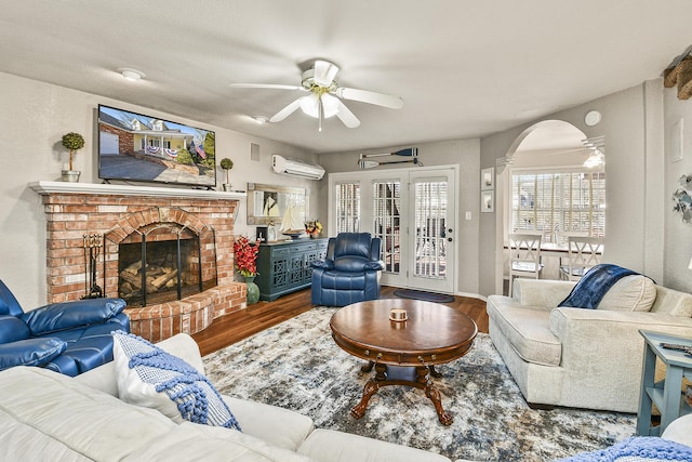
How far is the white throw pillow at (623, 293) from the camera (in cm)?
211.7
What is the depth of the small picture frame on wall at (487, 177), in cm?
468.4
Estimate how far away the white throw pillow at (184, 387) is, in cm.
87.9
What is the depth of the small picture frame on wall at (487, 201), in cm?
470.7
